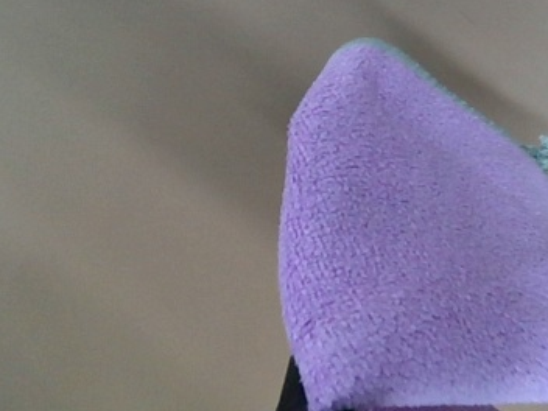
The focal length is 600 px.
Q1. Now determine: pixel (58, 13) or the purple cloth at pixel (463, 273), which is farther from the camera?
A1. pixel (58, 13)

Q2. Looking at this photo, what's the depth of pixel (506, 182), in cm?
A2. 20.7 centimeters

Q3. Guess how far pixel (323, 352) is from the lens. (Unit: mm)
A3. 173 millimeters

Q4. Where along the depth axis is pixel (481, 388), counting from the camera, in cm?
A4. 16.9 centimeters

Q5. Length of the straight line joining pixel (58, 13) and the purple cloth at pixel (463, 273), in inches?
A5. 17.1 inches

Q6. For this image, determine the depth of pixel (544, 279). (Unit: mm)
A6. 178 millimeters

